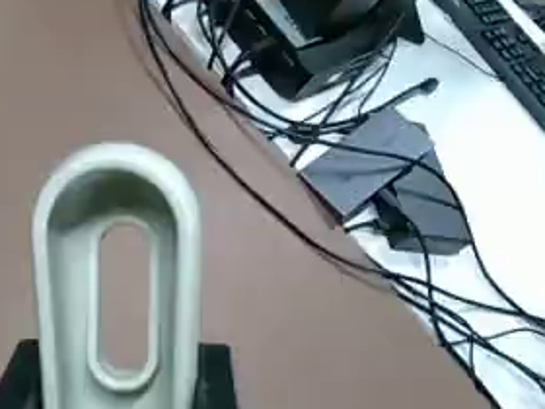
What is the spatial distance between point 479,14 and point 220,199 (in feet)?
2.109

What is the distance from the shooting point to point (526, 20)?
1249mm

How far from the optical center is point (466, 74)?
1.054 metres

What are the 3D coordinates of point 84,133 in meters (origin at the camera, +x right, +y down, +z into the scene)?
(-0.160, -0.060, 0.628)

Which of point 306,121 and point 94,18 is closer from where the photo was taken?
point 94,18

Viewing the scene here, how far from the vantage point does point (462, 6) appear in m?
1.124

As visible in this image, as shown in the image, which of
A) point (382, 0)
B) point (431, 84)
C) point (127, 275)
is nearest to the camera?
point (127, 275)

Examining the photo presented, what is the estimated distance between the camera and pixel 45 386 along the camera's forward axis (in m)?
0.135

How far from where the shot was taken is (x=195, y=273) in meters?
0.138

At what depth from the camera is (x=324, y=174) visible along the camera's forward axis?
0.751 m

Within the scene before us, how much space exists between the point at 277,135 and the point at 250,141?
1.55 inches

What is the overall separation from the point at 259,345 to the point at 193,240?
19.37 inches

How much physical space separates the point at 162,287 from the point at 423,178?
679 mm

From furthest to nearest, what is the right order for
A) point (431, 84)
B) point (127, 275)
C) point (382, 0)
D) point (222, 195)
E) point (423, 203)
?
1. point (431, 84)
2. point (382, 0)
3. point (423, 203)
4. point (222, 195)
5. point (127, 275)

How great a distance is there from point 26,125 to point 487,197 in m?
0.549

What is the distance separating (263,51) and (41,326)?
2.221ft

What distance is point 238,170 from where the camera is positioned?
27.89 inches

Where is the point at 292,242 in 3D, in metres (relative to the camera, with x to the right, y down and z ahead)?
(0.017, 0.033, 0.698)

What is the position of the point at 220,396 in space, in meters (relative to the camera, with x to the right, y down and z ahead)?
(-0.009, 0.032, 0.128)

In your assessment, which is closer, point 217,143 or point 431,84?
point 217,143

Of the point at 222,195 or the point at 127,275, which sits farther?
the point at 222,195

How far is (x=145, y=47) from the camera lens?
727 millimetres

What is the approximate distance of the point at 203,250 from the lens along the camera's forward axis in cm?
63.4
